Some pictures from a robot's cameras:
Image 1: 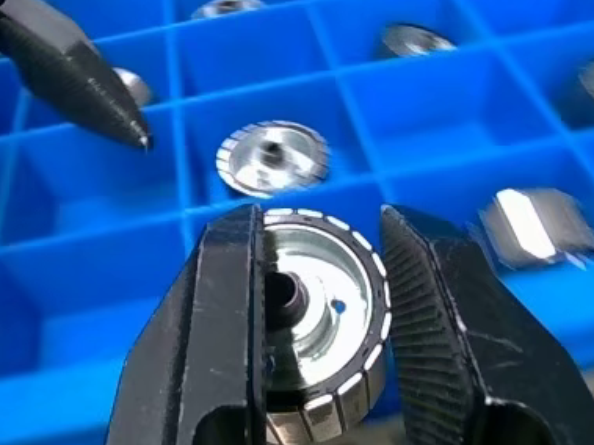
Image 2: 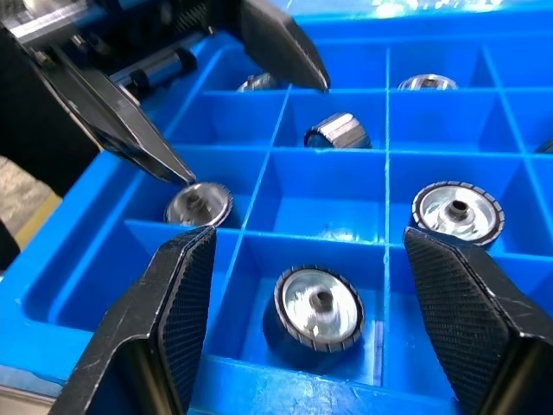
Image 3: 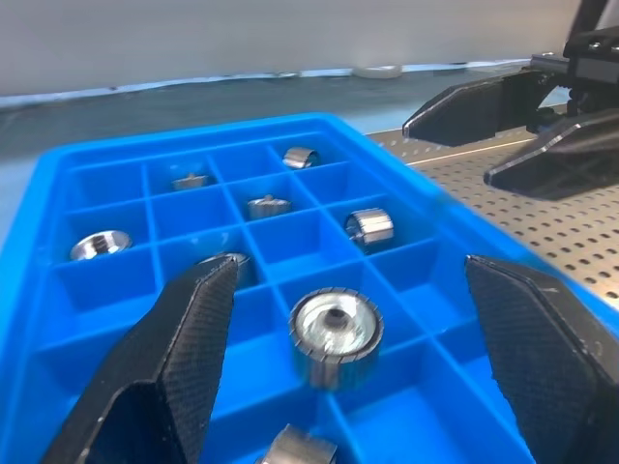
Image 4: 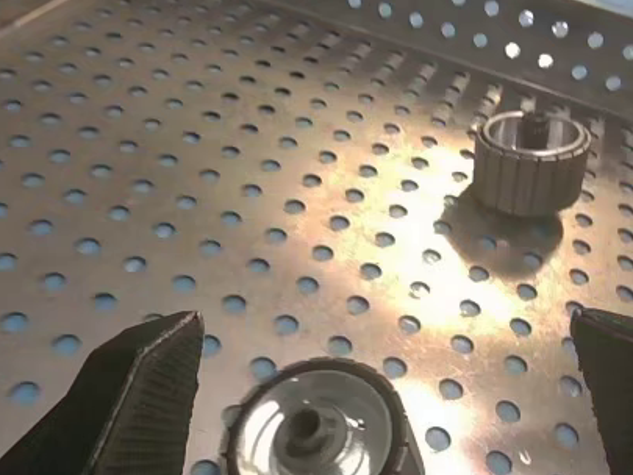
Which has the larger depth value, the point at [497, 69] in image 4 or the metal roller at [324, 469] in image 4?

The point at [497, 69] in image 4.

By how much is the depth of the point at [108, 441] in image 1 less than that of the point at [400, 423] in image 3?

10.6 centimeters.

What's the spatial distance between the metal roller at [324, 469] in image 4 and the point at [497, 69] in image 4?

21.6 centimeters.

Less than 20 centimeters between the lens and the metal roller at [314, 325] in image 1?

Yes.

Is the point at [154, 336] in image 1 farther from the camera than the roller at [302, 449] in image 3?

No.

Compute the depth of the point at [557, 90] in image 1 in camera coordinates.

21.6 centimeters.

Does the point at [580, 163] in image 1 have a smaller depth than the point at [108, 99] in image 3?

Yes.

